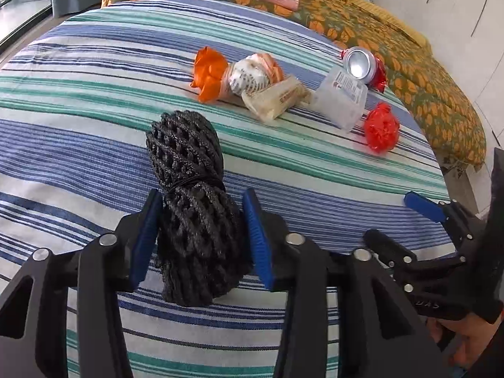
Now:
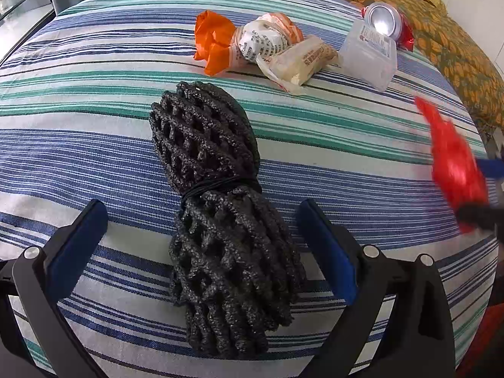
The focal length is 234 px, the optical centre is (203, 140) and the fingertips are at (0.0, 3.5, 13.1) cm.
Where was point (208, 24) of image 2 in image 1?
[206, 59]
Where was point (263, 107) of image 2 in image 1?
[242, 133]
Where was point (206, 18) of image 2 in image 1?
[205, 53]
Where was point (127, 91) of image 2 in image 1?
[133, 106]
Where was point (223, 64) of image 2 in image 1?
[214, 94]
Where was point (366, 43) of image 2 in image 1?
[338, 89]
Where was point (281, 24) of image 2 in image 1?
[265, 65]
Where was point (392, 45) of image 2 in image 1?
[363, 90]
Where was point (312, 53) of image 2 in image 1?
[287, 93]
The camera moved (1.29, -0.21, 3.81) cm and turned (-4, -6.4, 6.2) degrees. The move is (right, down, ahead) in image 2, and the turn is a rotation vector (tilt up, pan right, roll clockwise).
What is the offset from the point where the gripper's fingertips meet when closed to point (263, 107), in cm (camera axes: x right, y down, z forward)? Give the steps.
In image 1: (242, 133)
Lens distortion: small
Without the rotation = (242, 133) rotated by (4, 6.4, -6.2) degrees = (268, 110)
Shift in x = 268 - 263 = 5 px, too small to triangulate
Depth ≈ 15.6 cm
Right of the camera = (x - centre x) * depth / focal length = (263 - 203) * 15.6 / 234 = 4.0 cm
Down from the camera = (y - centre y) * depth / focal length = (107 - 140) * 15.6 / 234 = -2.2 cm
From the fingertips = (right, down, depth) - fingertips = (4.0, -2.2, 15.6) - (0.0, 3.5, 13.1) = (4.0, -5.7, 2.5) cm
Would the fingertips close on that exact spot? no
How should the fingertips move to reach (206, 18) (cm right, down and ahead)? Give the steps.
In image 1: (205, 53)
Lens distortion: large, but it has little effect on this depth
Without the rotation = (205, 53) rotated by (4, 6.4, -6.2) degrees = (221, 32)
Shift in x = 221 - 206 = 15 px
Pixels from centre = 221 - 203 = 18 px
Depth = (focal length * move right - pixels from centre * move ahead) / shift = (234 * 1.29 - 18 * 3.81) / 15 = (301.86 - 68.58) / 15 = 233.28 / 15 = 15.6 cm
Right of the camera ≈ 0.3 cm
Down from the camera ≈ -9.0 cm
From the fingertips = (right, down, depth) - fingertips = (0.3, -9.0, 15.6) - (0.0, 3.5, 13.1) = (0.3, -12.5, 2.5) cm
Would the fingertips close on that exact spot? no
